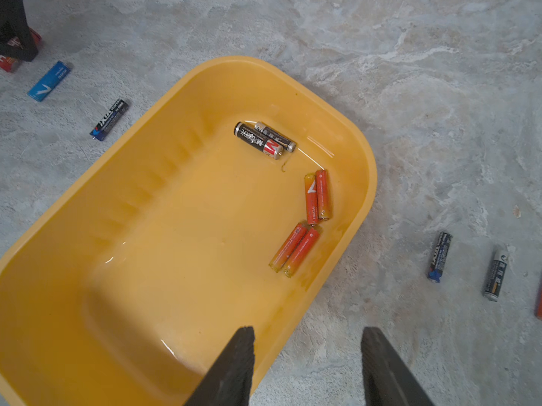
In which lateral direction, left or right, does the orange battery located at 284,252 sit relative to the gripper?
Left
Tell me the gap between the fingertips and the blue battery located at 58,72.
13.8 in
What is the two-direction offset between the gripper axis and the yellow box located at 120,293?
Left: 6.2 in and down: 3.1 in
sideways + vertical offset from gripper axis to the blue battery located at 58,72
Left: 10.3 in and up: 3.0 in
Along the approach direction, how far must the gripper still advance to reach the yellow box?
3.6 in
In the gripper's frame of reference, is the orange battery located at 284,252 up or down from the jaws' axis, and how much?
Down: 2.2 in
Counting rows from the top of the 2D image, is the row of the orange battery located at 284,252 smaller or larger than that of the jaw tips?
Smaller
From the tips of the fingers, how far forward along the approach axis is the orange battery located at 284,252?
4.5 in
